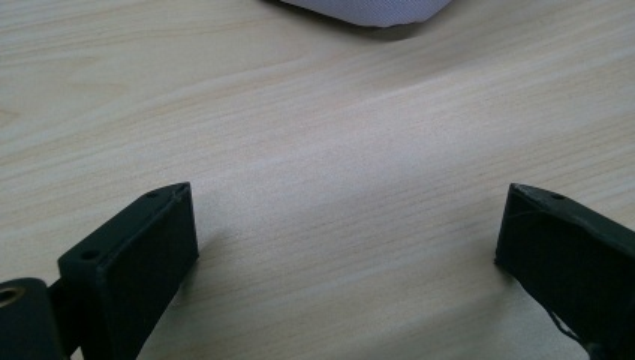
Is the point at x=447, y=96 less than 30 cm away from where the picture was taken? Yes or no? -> Yes.
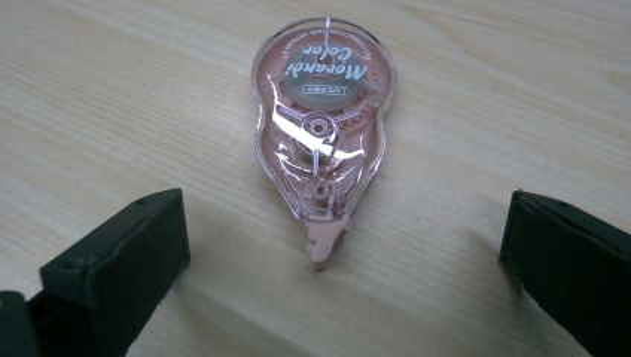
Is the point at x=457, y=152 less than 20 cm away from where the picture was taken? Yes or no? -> Yes.
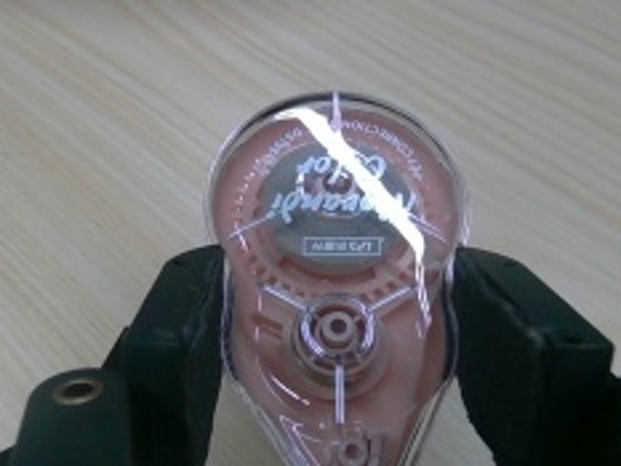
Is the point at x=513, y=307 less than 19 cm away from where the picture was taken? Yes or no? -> Yes.
